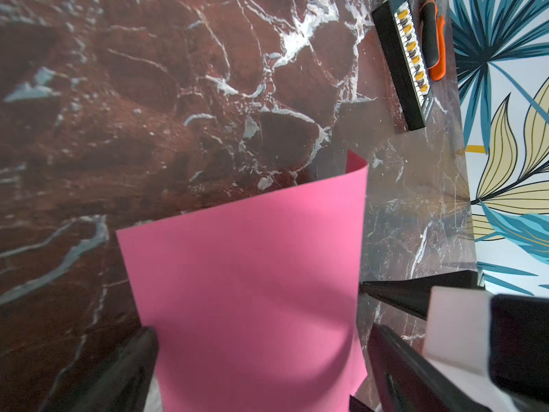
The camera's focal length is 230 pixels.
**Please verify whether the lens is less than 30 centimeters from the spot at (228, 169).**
Yes.

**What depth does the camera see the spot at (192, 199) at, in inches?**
4.4 inches.

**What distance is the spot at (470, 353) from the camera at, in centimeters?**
8.3 centimeters.

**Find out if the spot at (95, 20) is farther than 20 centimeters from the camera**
No.

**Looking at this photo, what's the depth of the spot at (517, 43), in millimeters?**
505 millimeters.

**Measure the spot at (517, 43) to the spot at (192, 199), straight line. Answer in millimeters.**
740 millimeters.

